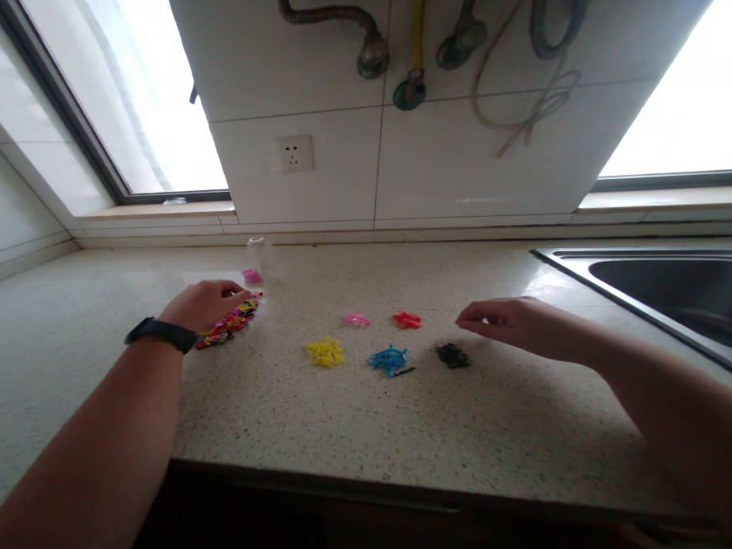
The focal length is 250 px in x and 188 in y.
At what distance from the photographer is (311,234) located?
0.657 metres

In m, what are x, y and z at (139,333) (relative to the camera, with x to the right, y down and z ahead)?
(-0.247, 0.086, 0.228)

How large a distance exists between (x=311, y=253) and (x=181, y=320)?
390 millimetres

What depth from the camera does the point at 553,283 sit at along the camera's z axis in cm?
52.7

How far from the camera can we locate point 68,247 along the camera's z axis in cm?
59.3

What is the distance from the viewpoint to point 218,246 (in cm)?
66.2

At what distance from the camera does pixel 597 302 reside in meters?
0.484

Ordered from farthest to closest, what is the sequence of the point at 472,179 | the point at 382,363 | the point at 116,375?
1. the point at 472,179
2. the point at 382,363
3. the point at 116,375

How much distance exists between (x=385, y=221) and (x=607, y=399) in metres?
0.522

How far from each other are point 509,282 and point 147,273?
0.767m

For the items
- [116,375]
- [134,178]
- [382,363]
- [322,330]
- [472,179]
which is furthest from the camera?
[134,178]

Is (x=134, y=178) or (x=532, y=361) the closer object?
(x=532, y=361)

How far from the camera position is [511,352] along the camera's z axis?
1.182 ft

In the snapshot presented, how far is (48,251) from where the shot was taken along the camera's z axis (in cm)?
56.4

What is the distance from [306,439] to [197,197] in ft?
2.805

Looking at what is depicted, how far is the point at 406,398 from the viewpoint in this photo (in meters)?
0.288

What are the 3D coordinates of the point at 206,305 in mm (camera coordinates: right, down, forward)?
(-205, 54, 288)

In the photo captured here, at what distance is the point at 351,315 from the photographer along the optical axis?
39.6cm

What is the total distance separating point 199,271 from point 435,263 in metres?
0.529

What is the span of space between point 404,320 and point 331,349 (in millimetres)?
122

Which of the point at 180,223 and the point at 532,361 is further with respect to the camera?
the point at 180,223

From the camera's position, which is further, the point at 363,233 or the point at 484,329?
the point at 363,233

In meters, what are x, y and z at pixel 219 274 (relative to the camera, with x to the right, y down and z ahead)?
(-0.325, 0.001, 0.499)
